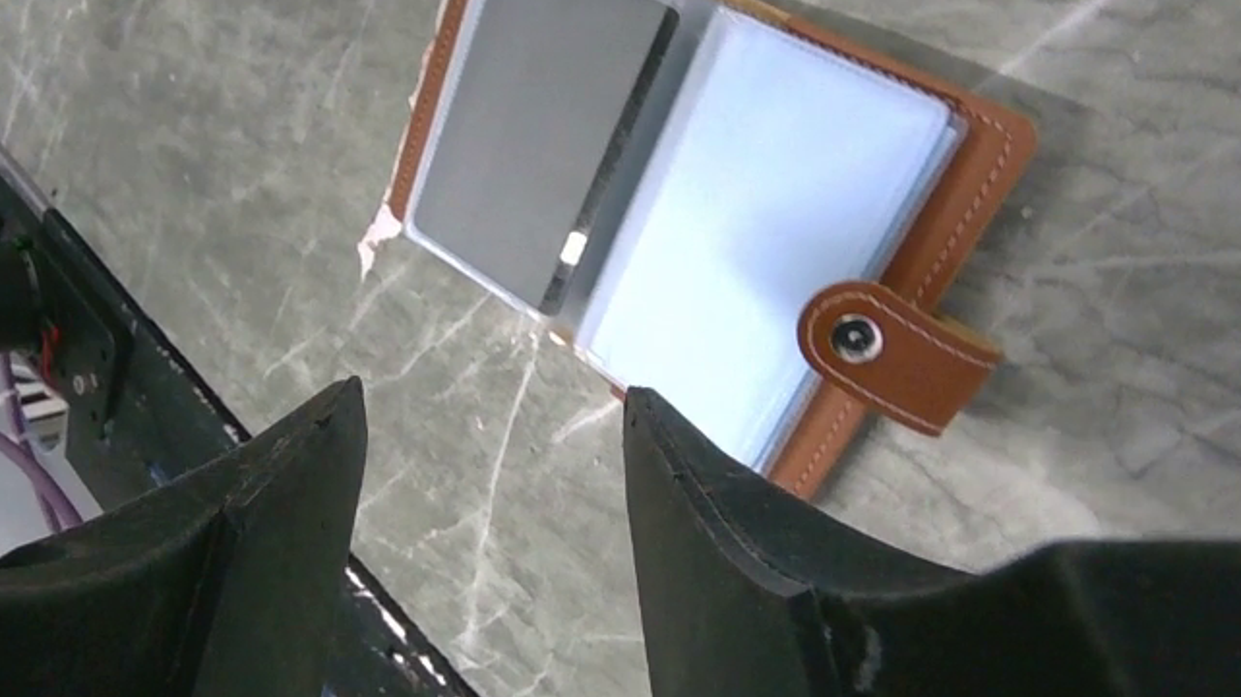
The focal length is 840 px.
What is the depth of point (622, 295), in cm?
21.5
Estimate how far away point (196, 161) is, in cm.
36.8
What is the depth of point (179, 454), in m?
0.41
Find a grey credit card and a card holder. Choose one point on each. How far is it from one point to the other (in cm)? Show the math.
Grey credit card: pixel (572, 30), depth: about 20.8 cm
Card holder: pixel (703, 182), depth: about 19.6 cm
Gap in the image plane: about 5.0 cm
Depth gap = 20.8 - 19.6 = 1.2 cm
Total distance = sqrt(gap in the image plane^2 + depth gap^2) = sqrt(5.0^2 + 1.2^2) = 5.1 cm
